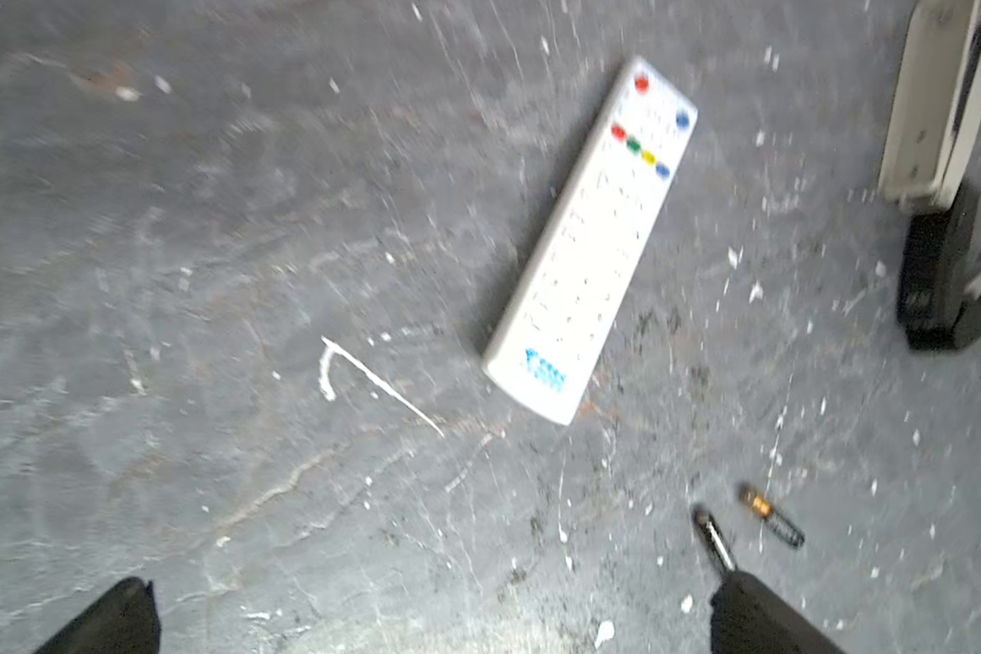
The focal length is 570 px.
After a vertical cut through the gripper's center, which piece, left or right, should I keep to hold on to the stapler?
Right

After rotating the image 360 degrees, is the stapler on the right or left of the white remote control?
Right

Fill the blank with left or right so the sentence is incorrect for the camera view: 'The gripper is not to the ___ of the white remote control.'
Left

